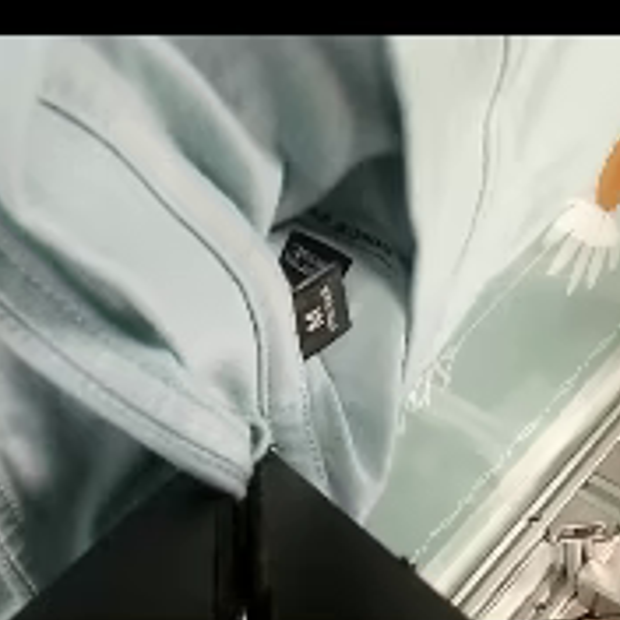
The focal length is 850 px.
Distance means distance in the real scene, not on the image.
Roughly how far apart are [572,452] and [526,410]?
9.7cm

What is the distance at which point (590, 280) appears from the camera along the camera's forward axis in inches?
16.95

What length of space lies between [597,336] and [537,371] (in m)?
0.057

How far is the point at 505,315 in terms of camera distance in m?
0.382

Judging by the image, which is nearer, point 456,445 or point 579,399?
point 456,445

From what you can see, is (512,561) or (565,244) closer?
(565,244)

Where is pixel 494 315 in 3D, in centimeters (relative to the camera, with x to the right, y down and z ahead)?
(8.0, 0.2, 37.5)

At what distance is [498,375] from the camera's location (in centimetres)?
40.1

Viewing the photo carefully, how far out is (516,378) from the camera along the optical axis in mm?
416

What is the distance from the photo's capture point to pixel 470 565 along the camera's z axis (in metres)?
0.475

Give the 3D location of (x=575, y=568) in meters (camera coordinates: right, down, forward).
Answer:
(0.173, 0.170, 0.560)

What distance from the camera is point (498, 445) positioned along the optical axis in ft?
1.423

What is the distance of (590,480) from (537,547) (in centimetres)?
5.3

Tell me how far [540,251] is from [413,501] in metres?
0.127

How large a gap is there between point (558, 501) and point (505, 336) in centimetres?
17.3

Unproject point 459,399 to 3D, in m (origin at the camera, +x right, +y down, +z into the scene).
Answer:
(0.067, 0.040, 0.383)

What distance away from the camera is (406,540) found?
40.5 cm

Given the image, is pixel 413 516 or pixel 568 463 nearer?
pixel 413 516

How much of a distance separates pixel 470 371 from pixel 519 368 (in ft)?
0.149

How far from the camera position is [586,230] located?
405 millimetres

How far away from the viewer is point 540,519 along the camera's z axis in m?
0.510
